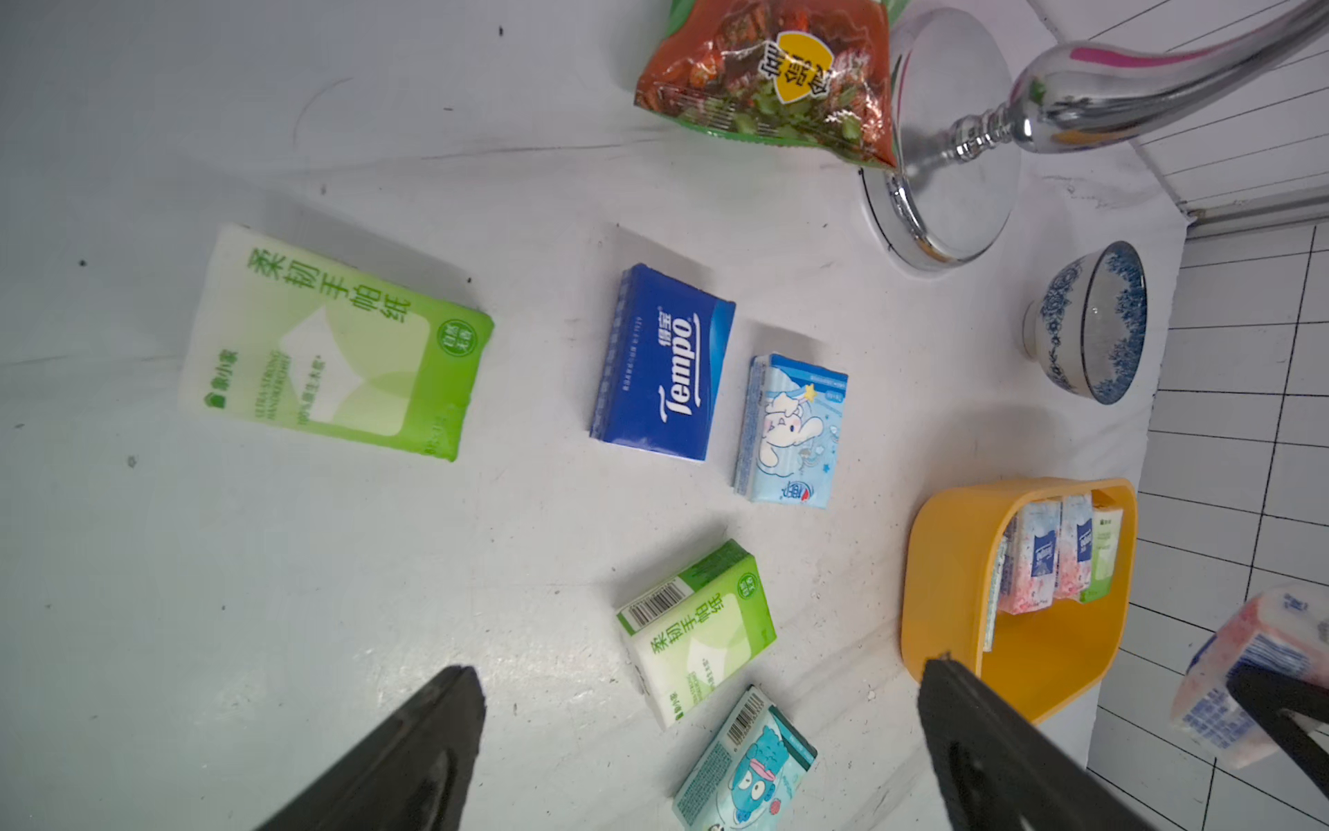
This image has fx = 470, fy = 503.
the dark blue Tempo packet width - 53 millimetres.
viewer distance to the dark blue Tempo packet - 204 millimetres.
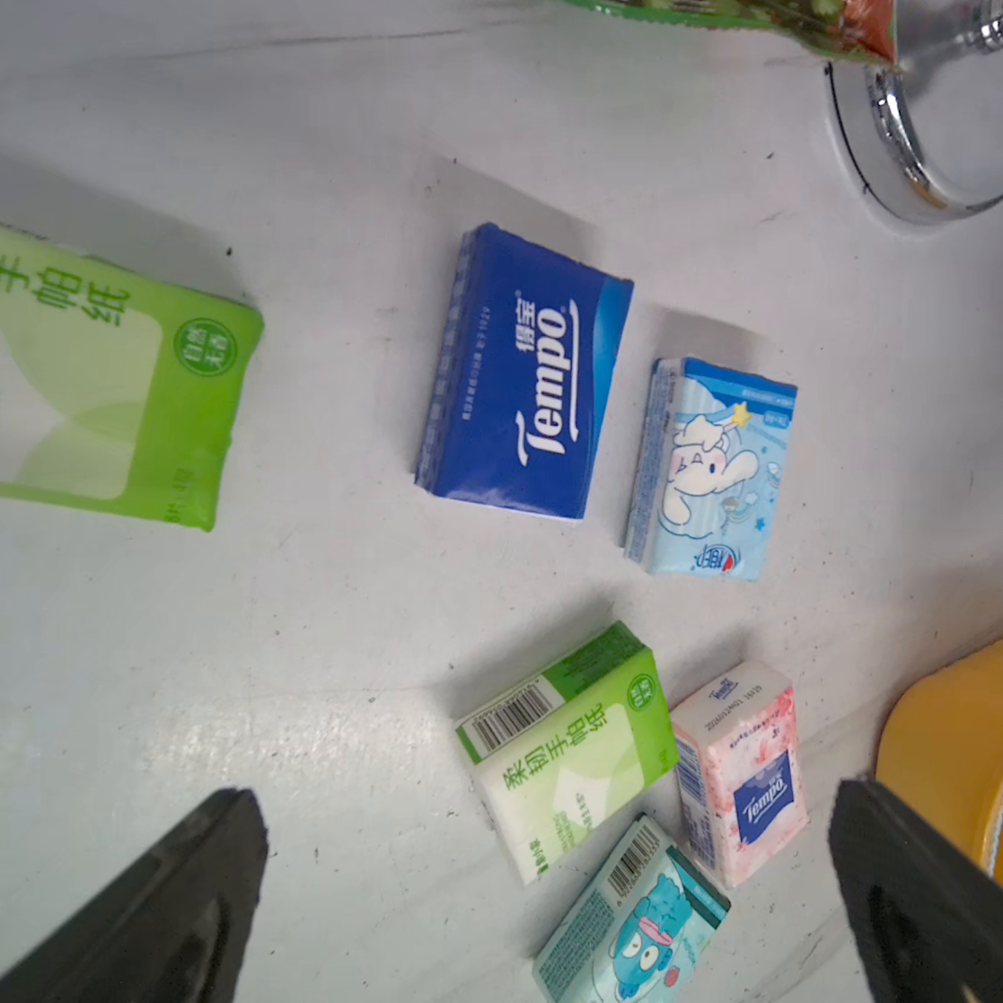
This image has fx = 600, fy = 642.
viewer distance to the dark blue Tempo packet - 173 millimetres.
